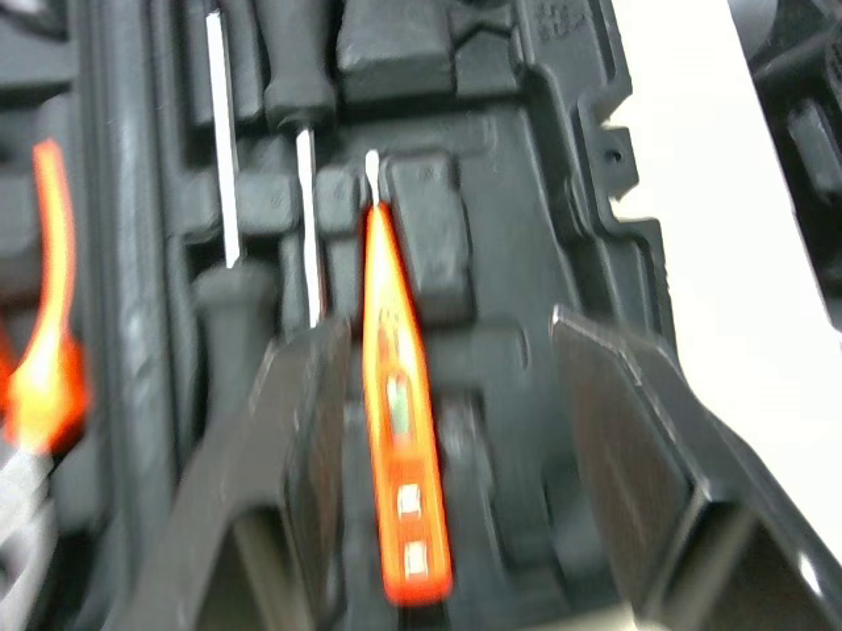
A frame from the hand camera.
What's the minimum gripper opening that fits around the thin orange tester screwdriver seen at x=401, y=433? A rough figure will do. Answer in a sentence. A grasp on the thin orange tester screwdriver seen at x=401, y=433 requires a jaw opening of about 18 millimeters.
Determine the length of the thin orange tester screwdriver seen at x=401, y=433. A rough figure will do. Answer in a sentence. The true length of the thin orange tester screwdriver seen at x=401, y=433, not its pixel size, is 131 millimeters.
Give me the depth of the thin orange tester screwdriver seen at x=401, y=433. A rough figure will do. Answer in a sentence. Looking through the camera, the thin orange tester screwdriver seen at x=401, y=433 is about 141 millimeters away.
